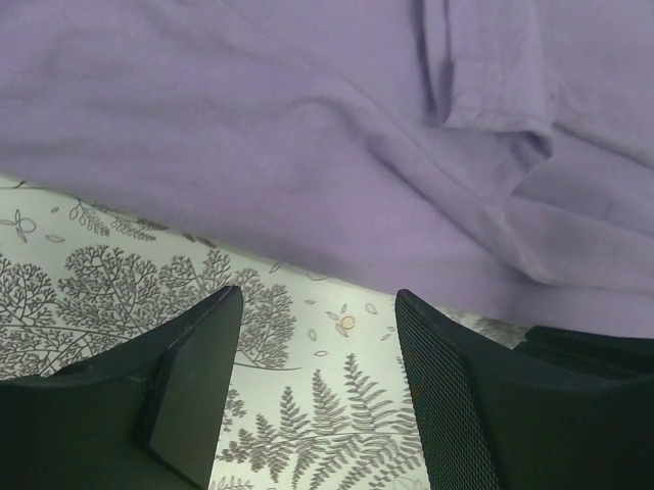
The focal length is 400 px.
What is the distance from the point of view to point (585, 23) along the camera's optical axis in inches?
7.63

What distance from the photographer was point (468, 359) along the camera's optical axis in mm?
81

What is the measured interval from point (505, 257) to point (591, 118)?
0.276 ft

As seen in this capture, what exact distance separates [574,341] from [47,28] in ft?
0.859

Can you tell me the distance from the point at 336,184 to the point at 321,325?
71 millimetres

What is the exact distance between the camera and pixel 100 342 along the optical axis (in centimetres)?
17.8

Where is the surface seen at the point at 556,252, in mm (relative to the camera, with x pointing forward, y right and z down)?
(222, 133, 2)

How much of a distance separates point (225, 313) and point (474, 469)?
0.268ft

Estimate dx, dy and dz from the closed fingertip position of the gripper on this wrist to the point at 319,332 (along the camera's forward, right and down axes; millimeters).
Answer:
(56, 2, 25)

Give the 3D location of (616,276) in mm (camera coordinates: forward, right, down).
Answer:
(241, 181, 17)

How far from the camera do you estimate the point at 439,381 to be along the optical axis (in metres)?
0.092

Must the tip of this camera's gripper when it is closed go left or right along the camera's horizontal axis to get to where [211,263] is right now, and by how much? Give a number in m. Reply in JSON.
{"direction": "left", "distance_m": 0.047}

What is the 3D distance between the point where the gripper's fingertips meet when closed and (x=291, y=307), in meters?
0.051

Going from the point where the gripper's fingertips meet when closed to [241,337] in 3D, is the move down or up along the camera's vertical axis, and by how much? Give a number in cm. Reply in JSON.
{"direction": "down", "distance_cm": 2.5}

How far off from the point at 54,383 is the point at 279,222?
0.135 metres

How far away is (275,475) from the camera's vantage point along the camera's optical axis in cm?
22.3

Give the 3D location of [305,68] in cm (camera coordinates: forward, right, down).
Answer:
(16.9, -0.6, -7.6)

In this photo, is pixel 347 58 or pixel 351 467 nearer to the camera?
pixel 347 58

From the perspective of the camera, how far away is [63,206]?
15.9 centimetres

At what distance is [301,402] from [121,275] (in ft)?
0.368

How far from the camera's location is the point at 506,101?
0.520 ft

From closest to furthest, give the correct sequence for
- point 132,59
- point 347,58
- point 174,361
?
point 174,361
point 132,59
point 347,58

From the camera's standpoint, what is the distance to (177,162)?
0.166 meters

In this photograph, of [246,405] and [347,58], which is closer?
[347,58]

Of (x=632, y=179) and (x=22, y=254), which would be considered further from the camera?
(x=632, y=179)

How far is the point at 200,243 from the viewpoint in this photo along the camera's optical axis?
0.178 meters

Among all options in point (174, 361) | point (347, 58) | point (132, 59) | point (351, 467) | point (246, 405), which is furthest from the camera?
point (351, 467)
